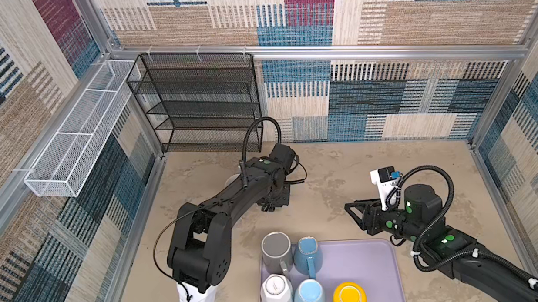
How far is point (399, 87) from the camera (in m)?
1.10
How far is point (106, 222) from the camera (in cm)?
94.3
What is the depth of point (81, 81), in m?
0.85
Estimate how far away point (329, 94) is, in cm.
111.8
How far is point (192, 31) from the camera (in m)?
0.93
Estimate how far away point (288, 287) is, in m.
0.79
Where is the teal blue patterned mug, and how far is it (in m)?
(307, 258), 0.848 m
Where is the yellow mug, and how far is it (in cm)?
(350, 299), 77.1 cm
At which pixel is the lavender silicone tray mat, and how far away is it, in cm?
(359, 293), 78.2 cm
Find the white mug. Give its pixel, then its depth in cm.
(276, 295), 76.9 cm
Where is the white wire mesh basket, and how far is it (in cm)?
(68, 157), 73.4 cm
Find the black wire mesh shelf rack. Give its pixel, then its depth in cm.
(194, 102), 112.2 cm
